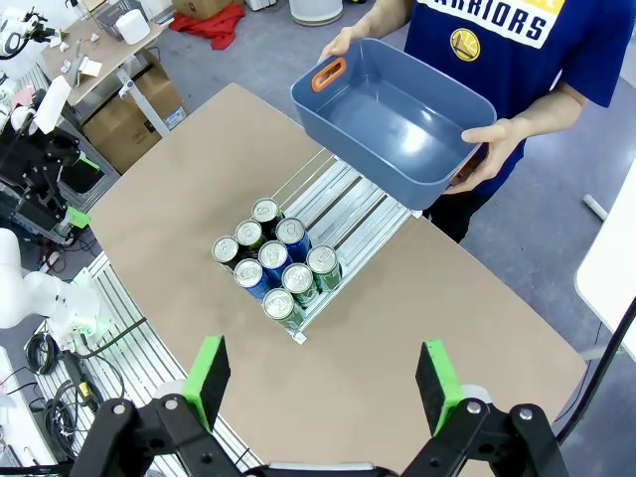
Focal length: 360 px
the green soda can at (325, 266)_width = 4 centimetres.
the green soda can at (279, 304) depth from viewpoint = 58 centimetres.
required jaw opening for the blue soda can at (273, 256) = 5 centimetres.
